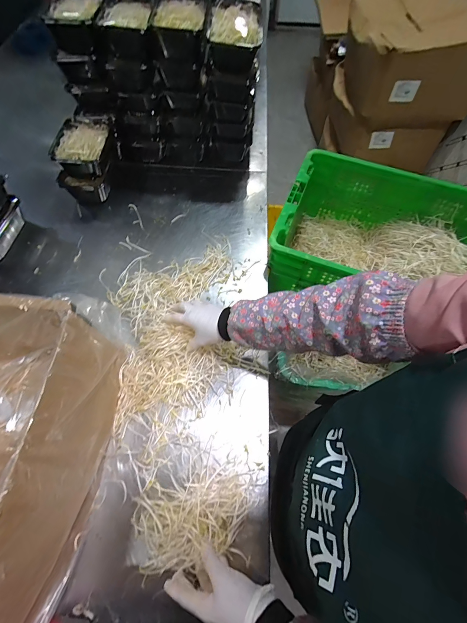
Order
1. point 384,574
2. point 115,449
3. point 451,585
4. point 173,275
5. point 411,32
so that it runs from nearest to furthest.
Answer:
point 451,585
point 384,574
point 115,449
point 173,275
point 411,32

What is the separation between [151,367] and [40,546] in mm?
292

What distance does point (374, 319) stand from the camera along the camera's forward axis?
13.06 inches

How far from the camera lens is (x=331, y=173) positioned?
86.6cm

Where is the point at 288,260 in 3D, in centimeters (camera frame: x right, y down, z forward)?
(12.9, -12.0, 68.1)

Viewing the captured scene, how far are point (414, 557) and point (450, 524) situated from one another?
0.040 meters

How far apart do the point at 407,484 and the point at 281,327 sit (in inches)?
9.76

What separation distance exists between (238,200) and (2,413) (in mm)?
743

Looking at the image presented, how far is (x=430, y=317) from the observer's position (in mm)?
279

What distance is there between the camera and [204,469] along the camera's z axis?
1.642ft

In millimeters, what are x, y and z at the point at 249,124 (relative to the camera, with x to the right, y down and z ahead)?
(43, -505, 788)

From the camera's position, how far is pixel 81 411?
44.8 centimetres

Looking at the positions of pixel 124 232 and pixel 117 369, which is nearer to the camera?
pixel 117 369

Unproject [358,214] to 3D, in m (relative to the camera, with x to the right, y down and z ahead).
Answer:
(0.405, -0.317, 0.950)

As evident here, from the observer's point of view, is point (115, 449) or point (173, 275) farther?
point (173, 275)

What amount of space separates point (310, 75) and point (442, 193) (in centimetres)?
196.7

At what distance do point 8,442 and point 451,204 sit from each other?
1179mm

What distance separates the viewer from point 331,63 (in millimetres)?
1799

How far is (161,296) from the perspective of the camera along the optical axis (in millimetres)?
661

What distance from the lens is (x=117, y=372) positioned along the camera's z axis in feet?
1.796

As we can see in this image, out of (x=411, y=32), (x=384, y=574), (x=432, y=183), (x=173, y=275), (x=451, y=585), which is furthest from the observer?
(x=411, y=32)

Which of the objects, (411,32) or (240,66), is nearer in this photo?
(240,66)

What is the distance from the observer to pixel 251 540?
46.2cm
